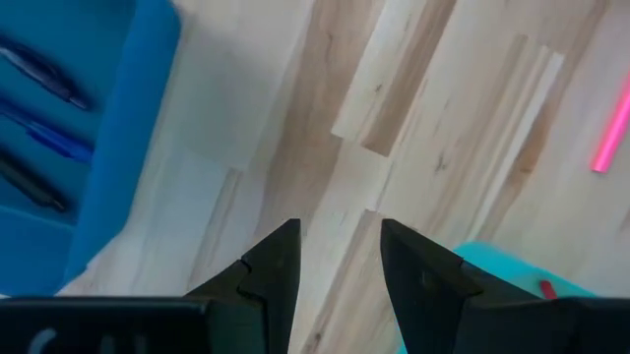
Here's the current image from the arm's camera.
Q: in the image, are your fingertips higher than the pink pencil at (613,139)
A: no
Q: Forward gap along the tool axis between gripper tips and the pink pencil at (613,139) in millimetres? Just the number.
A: 134
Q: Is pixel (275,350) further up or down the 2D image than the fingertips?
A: down
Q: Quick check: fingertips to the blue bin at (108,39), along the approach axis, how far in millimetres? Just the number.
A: 126
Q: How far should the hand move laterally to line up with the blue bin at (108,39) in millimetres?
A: left by 146
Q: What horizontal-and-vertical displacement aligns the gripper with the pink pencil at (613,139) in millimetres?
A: right by 209 and up by 4
